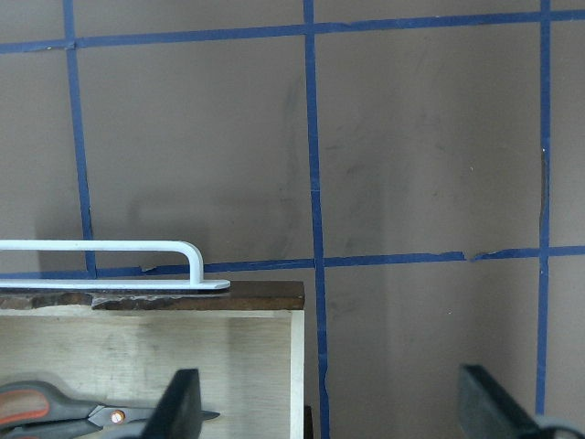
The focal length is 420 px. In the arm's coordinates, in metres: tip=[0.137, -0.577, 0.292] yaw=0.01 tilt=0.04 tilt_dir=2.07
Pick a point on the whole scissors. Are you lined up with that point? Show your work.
Whole scissors: at (37, 412)
Where the gripper would land: (312, 259)
Gap right in the picture ≈ -0.226 m
Gap up in the picture ≈ -0.102 m
Picture right, in the arm's axes = (cos(yaw), sin(yaw)) = (cos(0.01), sin(0.01)) = (1.000, 0.010)
Picture up, in the arm's axes = (-sin(yaw), cos(yaw)) = (-0.010, 1.000)
Move = gap right × picture right + gap up × picture up = -0.226 × (1.000, 0.010) + (-0.102) × (-0.010, 1.000) = (-0.225, -0.104) m
New position = tip + move = (0.137, -0.577) + (-0.225, -0.104) = (-0.088, -0.681) m
Distance to move = √((-0.225)² + (-0.104)²) = 0.248 m
Lined up (within 0.02 m)? 0.248 ≥ 0.02, so no
